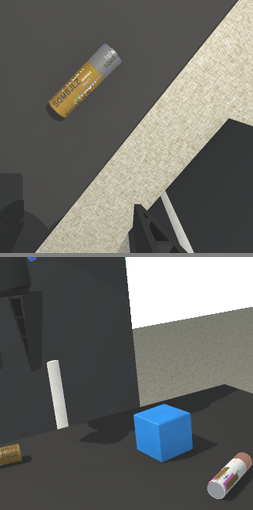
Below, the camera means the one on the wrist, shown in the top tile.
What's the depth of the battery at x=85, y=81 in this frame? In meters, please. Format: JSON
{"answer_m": 0.211}
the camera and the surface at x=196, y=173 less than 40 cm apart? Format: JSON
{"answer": false}
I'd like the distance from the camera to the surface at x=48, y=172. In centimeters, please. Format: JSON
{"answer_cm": 24.5}
